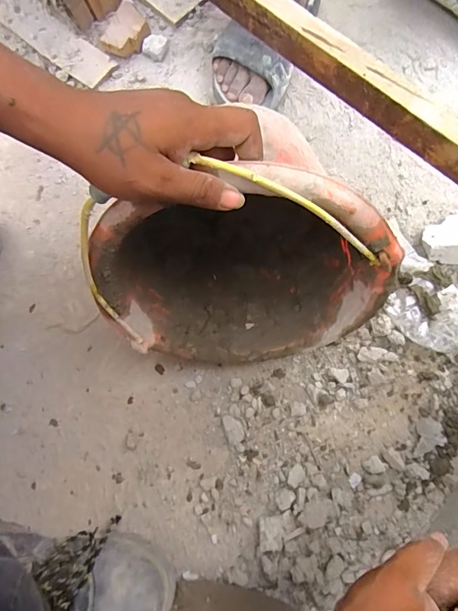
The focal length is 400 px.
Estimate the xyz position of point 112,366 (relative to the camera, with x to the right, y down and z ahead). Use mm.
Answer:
(-159, 81, 549)

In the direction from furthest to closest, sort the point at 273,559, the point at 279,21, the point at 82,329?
the point at 82,329, the point at 273,559, the point at 279,21

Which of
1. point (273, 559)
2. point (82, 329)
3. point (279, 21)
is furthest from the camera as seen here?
point (82, 329)

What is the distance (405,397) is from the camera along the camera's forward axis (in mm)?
531

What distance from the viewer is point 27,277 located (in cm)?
57.6

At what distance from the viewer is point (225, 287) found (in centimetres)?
52.9

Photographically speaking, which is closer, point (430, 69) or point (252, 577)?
point (252, 577)

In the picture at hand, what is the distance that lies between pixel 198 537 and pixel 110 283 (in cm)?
35.0

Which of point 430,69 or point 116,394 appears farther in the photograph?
point 430,69

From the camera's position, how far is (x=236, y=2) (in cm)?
28.3

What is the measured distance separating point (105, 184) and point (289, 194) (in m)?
0.121

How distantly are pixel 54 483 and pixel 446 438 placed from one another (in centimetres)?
50.4

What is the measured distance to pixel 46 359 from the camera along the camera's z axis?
0.557 meters

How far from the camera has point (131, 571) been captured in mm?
457

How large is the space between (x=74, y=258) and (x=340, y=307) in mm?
378

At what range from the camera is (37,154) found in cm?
59.6

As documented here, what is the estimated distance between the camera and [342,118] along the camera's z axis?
0.595 metres

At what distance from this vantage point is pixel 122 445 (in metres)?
0.532

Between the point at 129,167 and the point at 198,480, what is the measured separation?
42.2 centimetres

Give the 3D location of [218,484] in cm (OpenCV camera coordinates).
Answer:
(-1.4, 22.4, 51.7)

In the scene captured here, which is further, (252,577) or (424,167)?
(424,167)

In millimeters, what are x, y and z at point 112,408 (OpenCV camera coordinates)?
(-156, 135, 541)

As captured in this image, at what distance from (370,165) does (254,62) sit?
225mm
